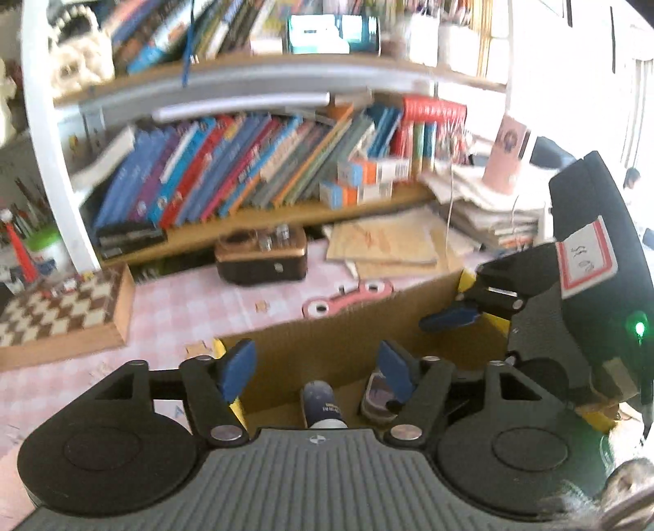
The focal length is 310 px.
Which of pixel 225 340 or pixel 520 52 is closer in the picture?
pixel 225 340

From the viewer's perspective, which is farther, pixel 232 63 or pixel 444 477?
pixel 232 63

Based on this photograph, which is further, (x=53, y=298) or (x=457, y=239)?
(x=457, y=239)

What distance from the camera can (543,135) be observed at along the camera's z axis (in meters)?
0.913

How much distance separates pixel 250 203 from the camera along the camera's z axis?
55.2 cm

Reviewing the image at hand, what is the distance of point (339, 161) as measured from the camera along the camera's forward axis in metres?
0.553

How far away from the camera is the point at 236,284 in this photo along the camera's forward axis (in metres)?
0.437

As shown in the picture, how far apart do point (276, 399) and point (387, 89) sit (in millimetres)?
709

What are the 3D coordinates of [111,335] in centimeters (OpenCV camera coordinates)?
(-25.5, 8.0, 31.5)

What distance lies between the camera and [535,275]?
0.148m

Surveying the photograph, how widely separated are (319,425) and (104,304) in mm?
317

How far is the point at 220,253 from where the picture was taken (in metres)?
0.410

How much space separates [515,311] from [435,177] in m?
0.499

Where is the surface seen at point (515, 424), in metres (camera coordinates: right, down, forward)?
(0.047, 0.036, 0.054)

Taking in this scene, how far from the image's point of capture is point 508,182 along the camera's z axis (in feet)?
1.609

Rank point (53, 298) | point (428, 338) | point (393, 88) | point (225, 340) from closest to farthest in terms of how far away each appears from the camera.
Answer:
point (225, 340)
point (428, 338)
point (53, 298)
point (393, 88)

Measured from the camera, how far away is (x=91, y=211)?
1.363ft

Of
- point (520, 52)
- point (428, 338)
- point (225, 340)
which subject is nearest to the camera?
point (225, 340)

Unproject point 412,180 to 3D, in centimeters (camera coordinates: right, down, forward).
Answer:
(21.1, -19.9, 62.4)

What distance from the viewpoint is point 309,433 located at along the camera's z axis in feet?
0.199

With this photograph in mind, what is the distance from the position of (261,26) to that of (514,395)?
0.549 m

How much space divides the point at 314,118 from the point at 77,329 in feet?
1.656

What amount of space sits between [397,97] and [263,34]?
0.333m
